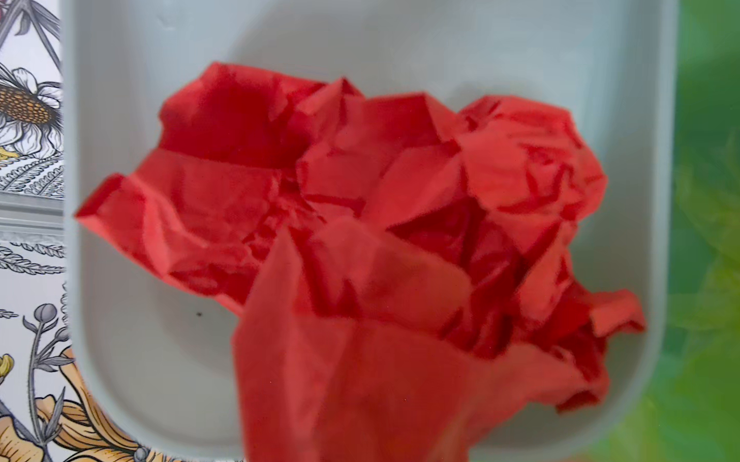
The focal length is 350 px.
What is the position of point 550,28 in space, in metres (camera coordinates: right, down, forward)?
(0.042, -0.044, 0.081)

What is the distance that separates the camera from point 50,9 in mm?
255

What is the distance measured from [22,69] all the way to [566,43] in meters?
0.409

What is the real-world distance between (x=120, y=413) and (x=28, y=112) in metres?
0.394

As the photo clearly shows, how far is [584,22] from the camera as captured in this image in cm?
8.0

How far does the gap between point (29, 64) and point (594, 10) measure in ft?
1.325

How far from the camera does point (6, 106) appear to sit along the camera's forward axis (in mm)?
320

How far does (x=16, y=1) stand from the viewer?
24.6 cm

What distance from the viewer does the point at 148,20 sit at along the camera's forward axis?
0.252 ft

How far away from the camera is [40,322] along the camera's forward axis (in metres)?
0.415

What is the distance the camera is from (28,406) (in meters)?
0.378

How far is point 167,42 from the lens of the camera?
7.7cm

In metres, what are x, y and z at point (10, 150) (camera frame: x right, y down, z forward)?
(-0.385, -0.080, 0.369)

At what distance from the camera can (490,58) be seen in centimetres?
8.0

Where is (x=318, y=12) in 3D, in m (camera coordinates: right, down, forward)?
(-0.011, -0.043, 0.074)
